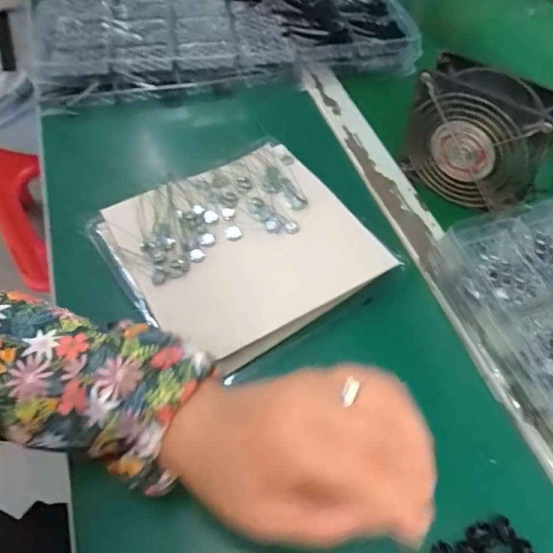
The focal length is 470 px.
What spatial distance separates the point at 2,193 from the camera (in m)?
1.14

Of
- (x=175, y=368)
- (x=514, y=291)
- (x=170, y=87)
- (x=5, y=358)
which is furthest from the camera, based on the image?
(x=170, y=87)

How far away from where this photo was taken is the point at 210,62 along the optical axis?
1.829 feet

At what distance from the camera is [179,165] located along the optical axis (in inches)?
24.49

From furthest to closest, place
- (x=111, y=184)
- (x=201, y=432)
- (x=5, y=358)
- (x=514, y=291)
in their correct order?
(x=111, y=184), (x=514, y=291), (x=5, y=358), (x=201, y=432)

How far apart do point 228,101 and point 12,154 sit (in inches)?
26.01

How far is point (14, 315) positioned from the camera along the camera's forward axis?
0.30 meters

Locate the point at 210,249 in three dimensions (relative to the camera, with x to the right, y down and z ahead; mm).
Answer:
(-56, -23, 406)

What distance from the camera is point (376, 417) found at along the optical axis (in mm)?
211

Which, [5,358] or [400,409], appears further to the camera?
[5,358]

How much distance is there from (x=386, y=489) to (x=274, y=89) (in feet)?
1.62

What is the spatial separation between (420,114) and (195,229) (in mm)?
229

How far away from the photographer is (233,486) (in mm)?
216

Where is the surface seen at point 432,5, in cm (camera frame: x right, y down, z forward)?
(36.2, -62.9, 109.9)

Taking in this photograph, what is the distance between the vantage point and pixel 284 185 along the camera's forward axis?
1.448 ft

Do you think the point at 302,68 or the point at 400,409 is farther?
the point at 302,68

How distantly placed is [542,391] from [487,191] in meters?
0.19

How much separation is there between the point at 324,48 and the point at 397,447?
0.49 meters

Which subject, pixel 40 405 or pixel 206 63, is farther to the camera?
pixel 206 63

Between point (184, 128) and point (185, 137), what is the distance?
12 millimetres

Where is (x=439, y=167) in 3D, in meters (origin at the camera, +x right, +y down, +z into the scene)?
(0.157, -0.104, 0.451)

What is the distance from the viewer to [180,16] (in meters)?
0.63

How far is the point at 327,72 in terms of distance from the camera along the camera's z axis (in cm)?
58.0
